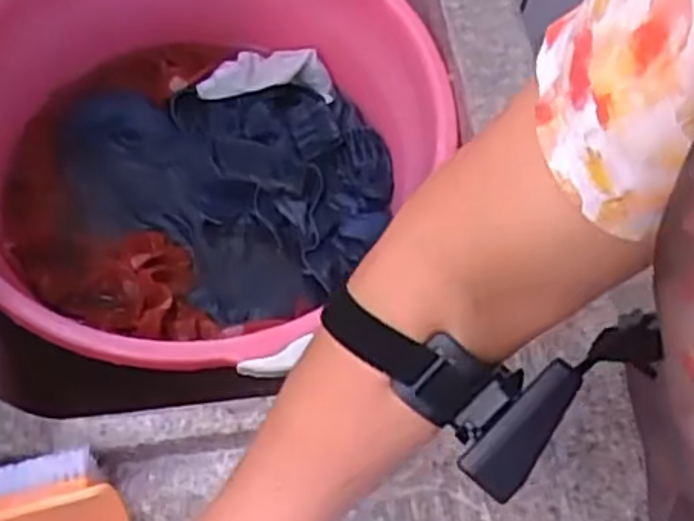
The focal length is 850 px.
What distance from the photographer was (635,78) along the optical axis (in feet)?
0.918

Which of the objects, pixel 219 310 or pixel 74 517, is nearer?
pixel 74 517

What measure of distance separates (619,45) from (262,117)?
1.887 ft

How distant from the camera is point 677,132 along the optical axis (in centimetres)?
27.6

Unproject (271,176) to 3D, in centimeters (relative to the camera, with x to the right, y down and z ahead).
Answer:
(-7.1, -7.8, 79.2)

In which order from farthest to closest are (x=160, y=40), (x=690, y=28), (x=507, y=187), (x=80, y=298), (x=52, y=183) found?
(x=160, y=40) → (x=52, y=183) → (x=80, y=298) → (x=507, y=187) → (x=690, y=28)

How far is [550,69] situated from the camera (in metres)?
0.324

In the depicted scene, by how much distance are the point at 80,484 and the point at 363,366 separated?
237mm

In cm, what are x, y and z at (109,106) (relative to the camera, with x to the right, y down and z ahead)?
(-22.8, -14.8, 80.1)

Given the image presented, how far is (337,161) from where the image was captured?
2.645 ft

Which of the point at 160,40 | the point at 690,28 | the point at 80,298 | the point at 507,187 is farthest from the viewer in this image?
the point at 160,40

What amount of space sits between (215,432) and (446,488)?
0.505ft

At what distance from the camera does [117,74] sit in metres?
0.864

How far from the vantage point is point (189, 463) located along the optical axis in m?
0.571

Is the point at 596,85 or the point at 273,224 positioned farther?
the point at 273,224

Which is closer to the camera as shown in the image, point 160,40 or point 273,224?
point 273,224

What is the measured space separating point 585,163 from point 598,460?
297 mm

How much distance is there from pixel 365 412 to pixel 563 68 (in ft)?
0.569

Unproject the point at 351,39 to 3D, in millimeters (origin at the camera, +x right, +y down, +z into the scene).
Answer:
(3, -228, 892)

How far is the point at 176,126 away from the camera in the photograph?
82.1 cm

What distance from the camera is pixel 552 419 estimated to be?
0.409 m

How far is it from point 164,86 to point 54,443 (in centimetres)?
42.7

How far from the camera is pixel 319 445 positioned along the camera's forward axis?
0.399 meters
